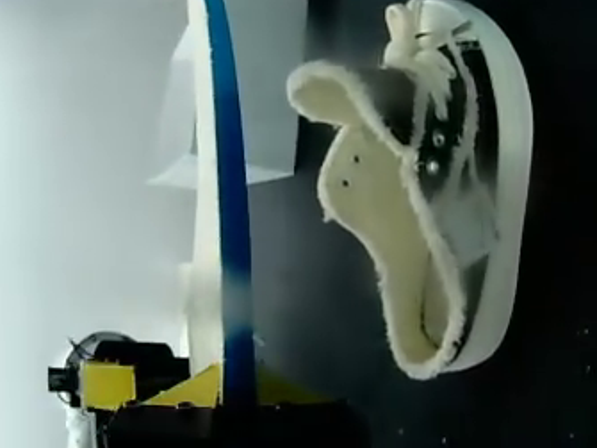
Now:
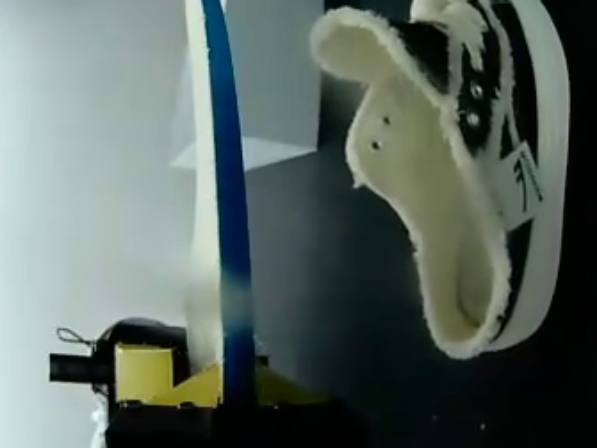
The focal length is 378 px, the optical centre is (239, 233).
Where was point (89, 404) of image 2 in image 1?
[62, 414]
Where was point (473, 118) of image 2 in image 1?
[432, 166]
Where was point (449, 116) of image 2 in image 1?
[409, 167]
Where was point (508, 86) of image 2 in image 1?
[471, 132]
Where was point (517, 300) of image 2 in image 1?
[473, 328]
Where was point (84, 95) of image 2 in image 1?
[69, 107]
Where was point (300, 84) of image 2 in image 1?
[280, 111]
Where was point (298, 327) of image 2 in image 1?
[274, 344]
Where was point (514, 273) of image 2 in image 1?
[468, 304]
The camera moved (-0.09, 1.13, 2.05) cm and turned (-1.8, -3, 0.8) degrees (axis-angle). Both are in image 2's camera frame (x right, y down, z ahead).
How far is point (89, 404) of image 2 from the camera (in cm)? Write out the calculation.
In image 1: (62, 414)
Lens distortion: too large to triangulate
Depth: about 143.6 cm
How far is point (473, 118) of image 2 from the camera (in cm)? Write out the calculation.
In image 1: (432, 166)
Lens distortion: too large to triangulate
Depth: about 13.3 cm
